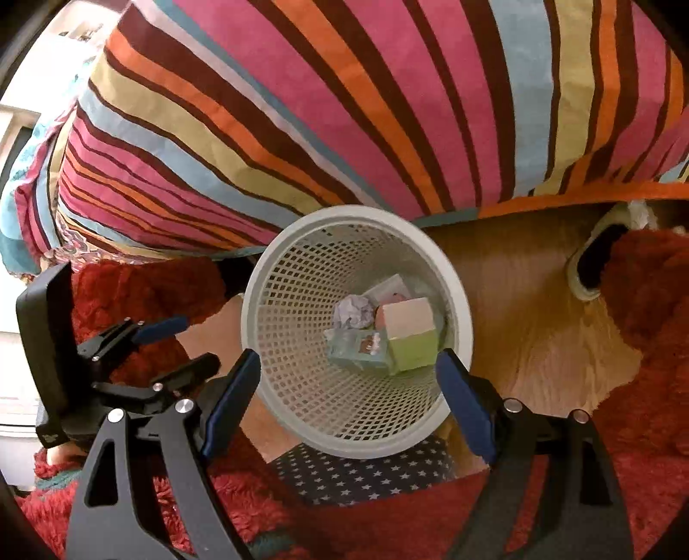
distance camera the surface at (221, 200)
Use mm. Approximately 238 mm.
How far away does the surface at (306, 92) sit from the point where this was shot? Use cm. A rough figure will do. Approximately 13 cm.
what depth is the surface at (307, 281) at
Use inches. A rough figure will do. Approximately 14 in.
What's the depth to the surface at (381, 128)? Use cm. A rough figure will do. Approximately 16 cm.
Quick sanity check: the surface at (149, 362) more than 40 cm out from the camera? Nope.
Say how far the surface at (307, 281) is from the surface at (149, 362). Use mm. Approximately 221 mm.
